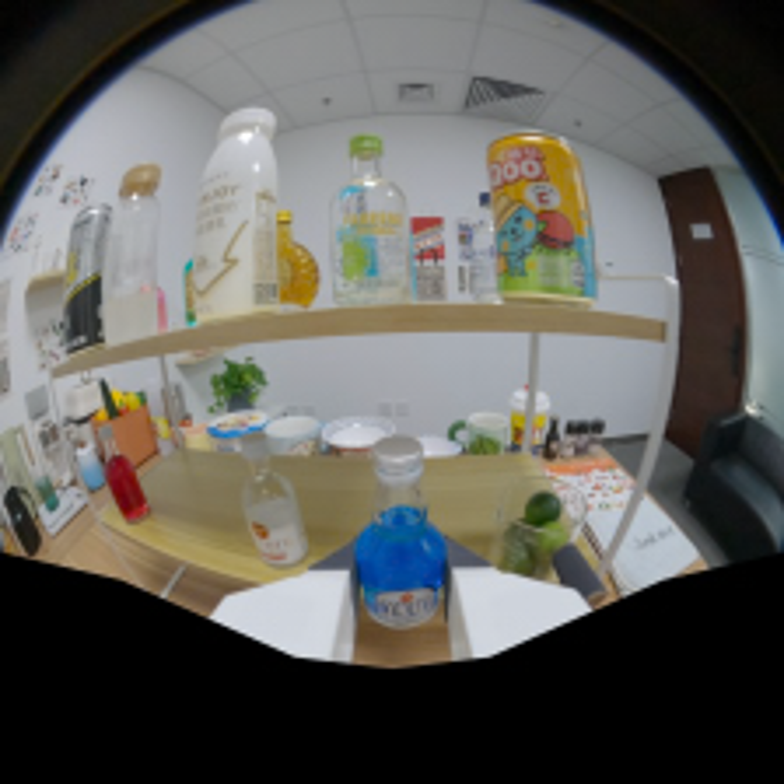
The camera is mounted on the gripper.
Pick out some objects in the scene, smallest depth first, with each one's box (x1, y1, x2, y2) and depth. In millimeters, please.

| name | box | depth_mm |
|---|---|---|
| yellow drink can | [486, 130, 598, 308] | 104 |
| clear glass bottle | [332, 136, 413, 304] | 121 |
| white bottle | [192, 108, 280, 322] | 124 |
| clear glass bottle | [242, 434, 308, 567] | 169 |
| glass of limes | [490, 476, 588, 581] | 171 |
| clear glass bottle | [469, 192, 500, 304] | 213 |
| clear glass bottle | [276, 210, 318, 308] | 232 |
| clear glass bottle | [588, 420, 606, 455] | 583 |
| clear glass bottle | [560, 420, 578, 458] | 598 |
| green potted plant | [210, 357, 270, 413] | 1320 |

